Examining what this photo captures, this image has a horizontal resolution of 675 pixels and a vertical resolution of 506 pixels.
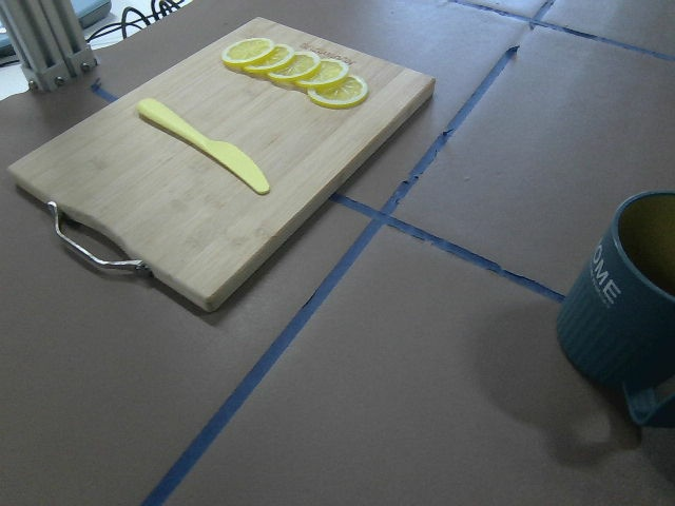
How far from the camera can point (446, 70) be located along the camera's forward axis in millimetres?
537

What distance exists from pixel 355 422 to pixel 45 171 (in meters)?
0.329

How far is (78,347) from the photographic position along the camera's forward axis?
1.059 ft

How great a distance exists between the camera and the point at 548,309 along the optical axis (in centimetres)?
34.1

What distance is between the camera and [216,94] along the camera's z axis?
480 millimetres

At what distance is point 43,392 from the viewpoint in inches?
11.92

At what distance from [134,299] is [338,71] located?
29.9 cm

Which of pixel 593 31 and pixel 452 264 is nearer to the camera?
pixel 452 264

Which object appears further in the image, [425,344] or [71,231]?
[71,231]

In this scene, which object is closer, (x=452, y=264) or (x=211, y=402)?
(x=211, y=402)

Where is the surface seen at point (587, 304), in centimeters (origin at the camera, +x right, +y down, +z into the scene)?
(14.6, 2.8, 28.7)

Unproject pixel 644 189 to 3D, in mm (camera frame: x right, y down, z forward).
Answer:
(262, -57, 418)

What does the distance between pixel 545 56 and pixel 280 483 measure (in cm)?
52.7

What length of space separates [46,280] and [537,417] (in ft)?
1.137

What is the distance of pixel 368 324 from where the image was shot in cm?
33.4

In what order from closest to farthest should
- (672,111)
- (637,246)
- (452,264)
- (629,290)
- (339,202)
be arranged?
(629,290) → (637,246) → (452,264) → (339,202) → (672,111)

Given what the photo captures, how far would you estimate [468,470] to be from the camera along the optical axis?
0.274m

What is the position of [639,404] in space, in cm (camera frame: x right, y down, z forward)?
(17.3, 8.5, 28.1)

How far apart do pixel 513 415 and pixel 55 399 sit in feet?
0.913

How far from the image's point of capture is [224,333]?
1.080 ft

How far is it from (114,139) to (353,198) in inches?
8.68

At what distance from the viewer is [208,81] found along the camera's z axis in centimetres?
49.5

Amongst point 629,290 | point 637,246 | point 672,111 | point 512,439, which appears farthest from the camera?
point 672,111
